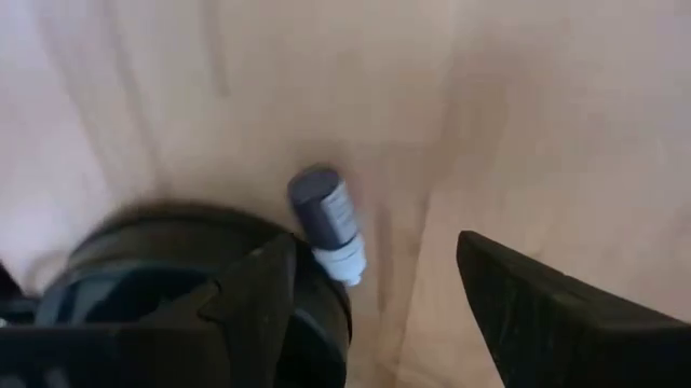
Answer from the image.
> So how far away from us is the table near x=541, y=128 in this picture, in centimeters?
approximately 10 cm
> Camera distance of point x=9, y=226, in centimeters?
approximately 13 cm
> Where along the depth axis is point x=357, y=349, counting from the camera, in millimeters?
approximately 168 mm
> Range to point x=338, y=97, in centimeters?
approximately 10 cm
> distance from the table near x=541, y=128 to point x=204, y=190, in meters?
approximately 0.11 m
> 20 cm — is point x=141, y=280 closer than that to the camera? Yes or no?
yes
